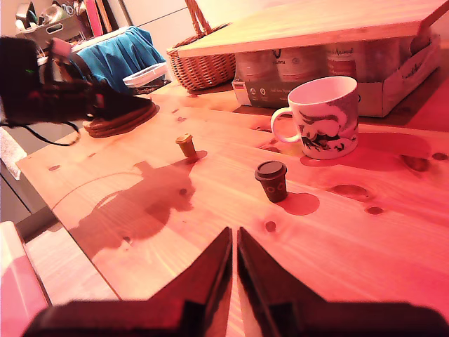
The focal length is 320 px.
> In the real world, how wide is the dark capsule near (x=271, y=180), in millimeters? No need to be exact. Reply in plain English.
30 mm, roughly.
> Report the longest visible dimension of the dark capsule near (x=271, y=180). (Unit: millimeters) No need to be exact. Reply in plain English.
I'd guess 48 mm.
